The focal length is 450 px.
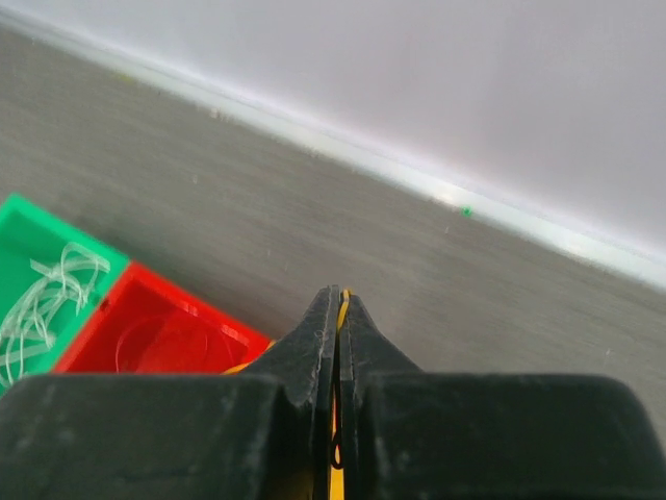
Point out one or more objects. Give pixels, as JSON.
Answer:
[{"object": "yellow-orange cable", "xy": [344, 302]}]

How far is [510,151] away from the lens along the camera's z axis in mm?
354

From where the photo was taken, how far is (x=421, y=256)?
15.42 inches

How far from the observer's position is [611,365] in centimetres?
34.6

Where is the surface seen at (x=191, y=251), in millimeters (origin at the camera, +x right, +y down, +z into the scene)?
(-128, 1, 413)

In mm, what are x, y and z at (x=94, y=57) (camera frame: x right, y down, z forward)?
(-268, -216, 510)

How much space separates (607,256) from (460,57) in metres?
0.219

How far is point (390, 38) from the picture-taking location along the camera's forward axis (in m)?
0.312

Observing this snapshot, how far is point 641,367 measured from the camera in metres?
0.343

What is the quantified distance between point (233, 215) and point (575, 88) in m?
0.294

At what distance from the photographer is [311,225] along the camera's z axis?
0.412 meters

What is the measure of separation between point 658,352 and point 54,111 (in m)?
0.617

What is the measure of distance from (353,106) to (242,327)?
0.220 metres

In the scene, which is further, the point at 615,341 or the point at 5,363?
the point at 5,363

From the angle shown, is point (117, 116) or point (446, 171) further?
point (117, 116)

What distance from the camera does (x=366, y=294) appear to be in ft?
1.261

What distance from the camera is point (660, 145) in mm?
279

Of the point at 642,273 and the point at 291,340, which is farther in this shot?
the point at 642,273
